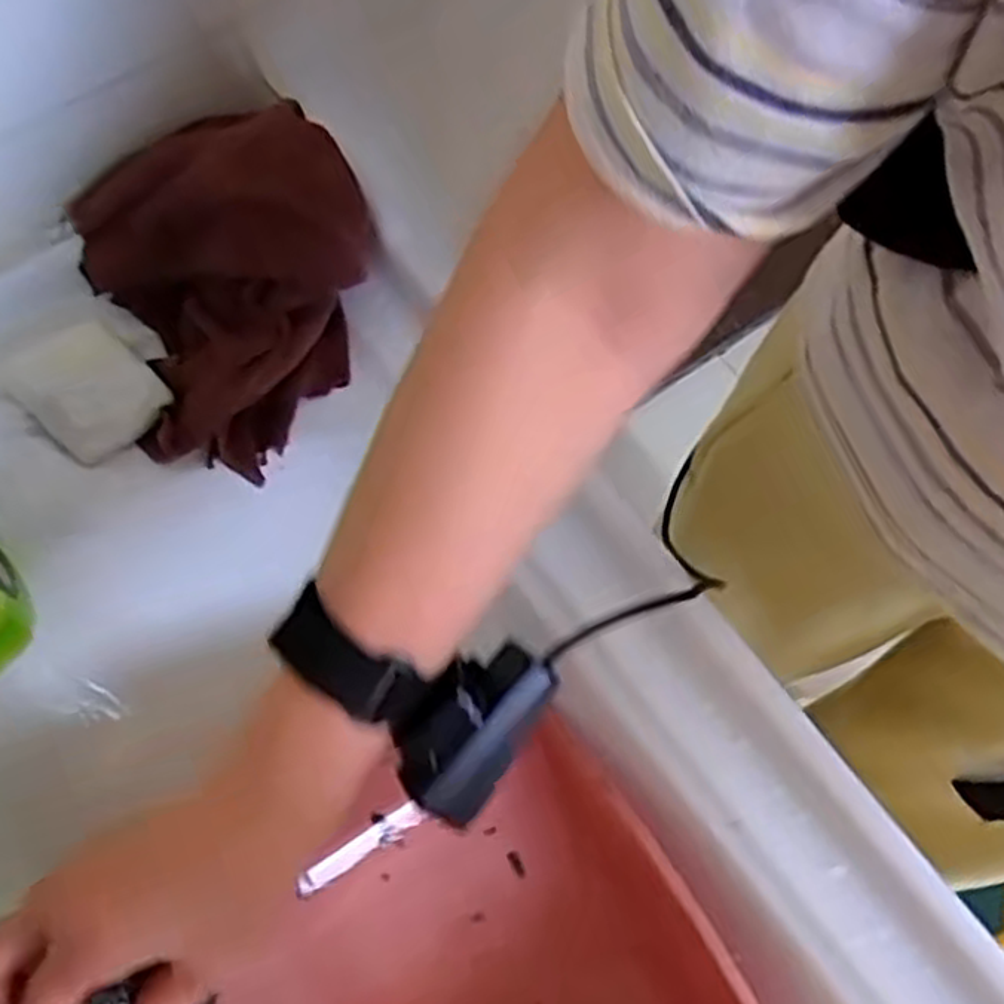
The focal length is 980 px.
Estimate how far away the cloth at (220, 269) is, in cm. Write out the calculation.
Edge pixels: (254, 110), (256, 486)
True span ≈ 19.5 cm
Apparent span = √((256 - 254)² + (486 - 110)²) = 376 px
Distance from the camera = focal length · true span / apparent span = 980 · 19.5 / 376 = 50.8 cm
